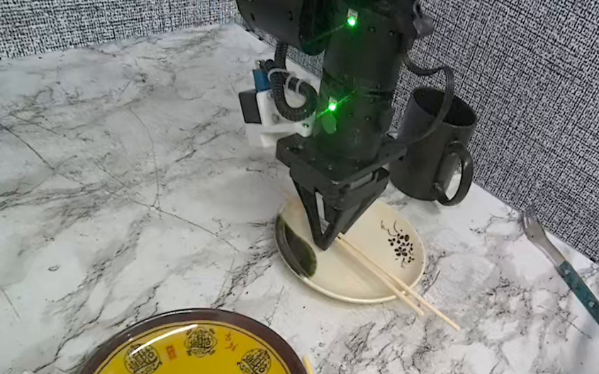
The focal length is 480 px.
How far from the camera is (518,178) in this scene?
647mm

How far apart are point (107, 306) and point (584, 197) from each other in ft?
1.876

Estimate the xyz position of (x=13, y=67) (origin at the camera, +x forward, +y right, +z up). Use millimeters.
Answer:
(580, -284, 105)

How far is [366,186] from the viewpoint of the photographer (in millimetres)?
384

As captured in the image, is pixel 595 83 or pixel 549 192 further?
pixel 549 192

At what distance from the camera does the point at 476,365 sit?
0.380 metres

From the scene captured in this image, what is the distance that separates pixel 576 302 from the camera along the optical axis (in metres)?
0.469

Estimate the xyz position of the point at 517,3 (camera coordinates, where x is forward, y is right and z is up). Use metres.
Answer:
(0.593, 0.270, 0.208)

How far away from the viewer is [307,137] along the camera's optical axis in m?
0.376

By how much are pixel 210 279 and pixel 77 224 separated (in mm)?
116

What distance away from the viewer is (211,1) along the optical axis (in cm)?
79.4

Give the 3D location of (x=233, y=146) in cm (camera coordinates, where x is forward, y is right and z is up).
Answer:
(55.5, -6.6, 3.5)

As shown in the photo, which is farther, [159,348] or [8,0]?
[8,0]

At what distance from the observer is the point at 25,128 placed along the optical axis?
20.05 inches

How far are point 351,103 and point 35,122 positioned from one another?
328 millimetres

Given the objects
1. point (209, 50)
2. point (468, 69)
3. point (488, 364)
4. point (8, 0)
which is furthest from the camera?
point (209, 50)

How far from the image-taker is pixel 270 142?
15.22 inches

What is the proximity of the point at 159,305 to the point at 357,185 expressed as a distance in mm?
175

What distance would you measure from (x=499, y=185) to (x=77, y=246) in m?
0.536

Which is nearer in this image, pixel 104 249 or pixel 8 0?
pixel 104 249

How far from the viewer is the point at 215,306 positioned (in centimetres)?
38.4

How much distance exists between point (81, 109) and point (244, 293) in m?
0.272

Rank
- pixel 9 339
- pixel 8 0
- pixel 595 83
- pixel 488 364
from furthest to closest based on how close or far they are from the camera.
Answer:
pixel 8 0 → pixel 595 83 → pixel 488 364 → pixel 9 339
